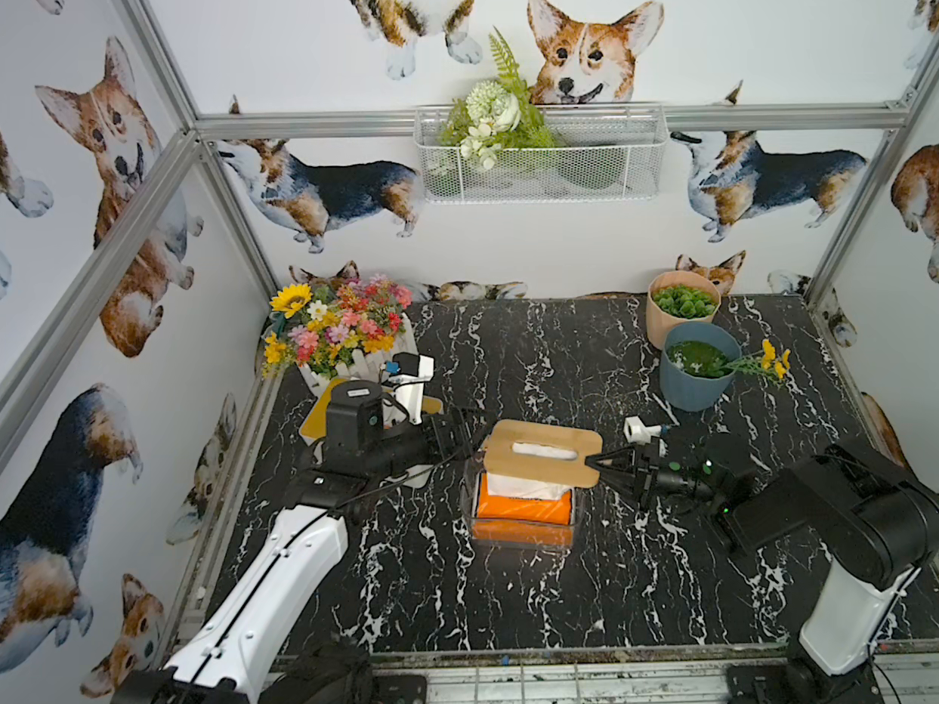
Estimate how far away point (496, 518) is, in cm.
85.5
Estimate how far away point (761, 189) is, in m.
1.072
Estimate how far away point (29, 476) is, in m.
0.625
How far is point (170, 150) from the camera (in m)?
0.884
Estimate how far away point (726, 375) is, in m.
0.971
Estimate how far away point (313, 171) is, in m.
1.025
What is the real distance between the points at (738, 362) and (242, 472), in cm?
89.3
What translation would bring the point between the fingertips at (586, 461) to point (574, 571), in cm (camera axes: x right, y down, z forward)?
-1.5, 17.7, 3.9
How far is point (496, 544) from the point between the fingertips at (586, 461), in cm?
20.8
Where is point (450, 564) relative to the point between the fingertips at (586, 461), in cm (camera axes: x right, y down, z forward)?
-20.7, 16.8, 4.2
